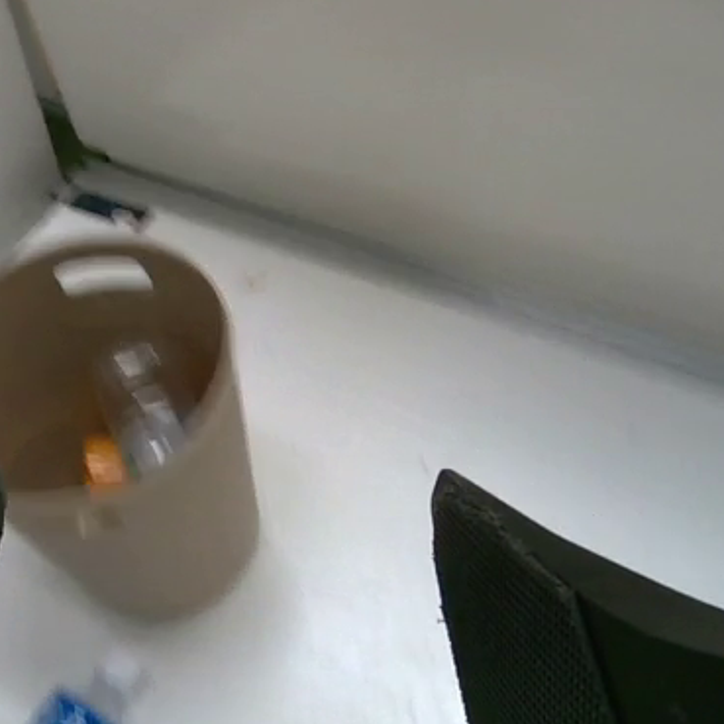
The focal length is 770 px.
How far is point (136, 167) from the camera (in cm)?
90.0
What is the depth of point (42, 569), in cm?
64.5
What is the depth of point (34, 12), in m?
0.790
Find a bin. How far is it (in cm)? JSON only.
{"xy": [154, 546], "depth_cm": 45.7}
